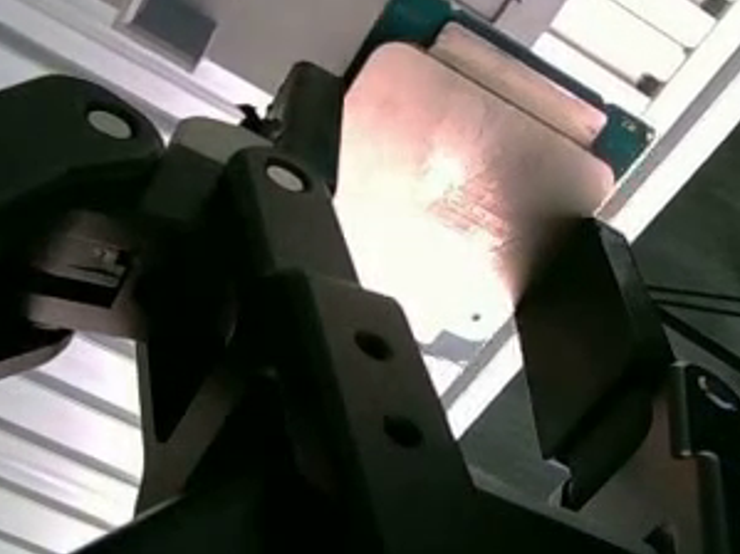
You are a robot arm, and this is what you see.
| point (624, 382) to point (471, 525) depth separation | 2.1in |
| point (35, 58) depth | 15.6in |
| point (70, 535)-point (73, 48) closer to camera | point (73, 48) |
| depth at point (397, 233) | 5.9in |
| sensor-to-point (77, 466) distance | 20.5in |
